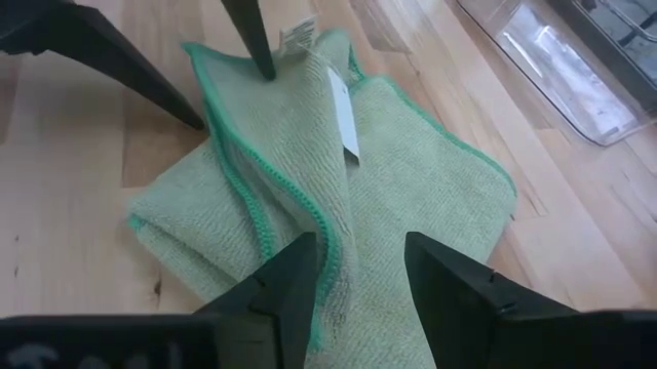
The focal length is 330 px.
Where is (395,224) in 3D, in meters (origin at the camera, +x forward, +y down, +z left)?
(0.192, 0.023, -0.038)

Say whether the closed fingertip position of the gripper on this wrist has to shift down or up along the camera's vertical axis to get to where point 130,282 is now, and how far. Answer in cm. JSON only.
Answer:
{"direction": "down", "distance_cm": 2.1}

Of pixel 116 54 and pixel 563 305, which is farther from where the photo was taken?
pixel 116 54

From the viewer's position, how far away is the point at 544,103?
1.075 ft

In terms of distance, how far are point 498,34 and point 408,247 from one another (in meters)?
0.369

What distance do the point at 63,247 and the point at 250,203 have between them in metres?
0.076

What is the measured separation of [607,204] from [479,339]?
0.293 meters

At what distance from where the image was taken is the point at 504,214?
8.89 inches

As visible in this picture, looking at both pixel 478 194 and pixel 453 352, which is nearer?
pixel 453 352

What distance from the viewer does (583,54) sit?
0.424 meters

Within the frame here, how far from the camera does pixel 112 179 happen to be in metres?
0.153

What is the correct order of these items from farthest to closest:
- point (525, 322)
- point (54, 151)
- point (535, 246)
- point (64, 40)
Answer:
point (535, 246), point (54, 151), point (64, 40), point (525, 322)

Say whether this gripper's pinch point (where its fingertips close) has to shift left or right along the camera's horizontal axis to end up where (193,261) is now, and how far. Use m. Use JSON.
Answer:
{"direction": "left", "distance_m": 0.067}

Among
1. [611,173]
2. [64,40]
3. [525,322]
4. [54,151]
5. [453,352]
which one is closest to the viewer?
[525,322]

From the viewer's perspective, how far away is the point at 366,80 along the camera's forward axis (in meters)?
0.242

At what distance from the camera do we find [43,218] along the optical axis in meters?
0.135

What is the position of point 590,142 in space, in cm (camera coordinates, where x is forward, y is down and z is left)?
(31.7, -4.1, -25.2)

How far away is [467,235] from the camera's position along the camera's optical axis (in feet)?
0.675

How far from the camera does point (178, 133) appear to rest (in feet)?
0.579

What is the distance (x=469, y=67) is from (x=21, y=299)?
1.144 ft

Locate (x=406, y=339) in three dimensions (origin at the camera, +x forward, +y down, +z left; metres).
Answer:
(0.159, 0.074, -0.037)

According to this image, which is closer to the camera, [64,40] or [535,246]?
[64,40]

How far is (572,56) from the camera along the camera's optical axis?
1.348 feet

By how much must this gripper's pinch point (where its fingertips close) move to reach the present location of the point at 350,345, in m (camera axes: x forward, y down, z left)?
(0.040, 0.053, 0.001)

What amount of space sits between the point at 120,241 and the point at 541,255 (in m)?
0.244

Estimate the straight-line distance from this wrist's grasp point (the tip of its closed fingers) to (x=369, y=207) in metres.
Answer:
0.084

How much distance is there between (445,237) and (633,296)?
152 millimetres
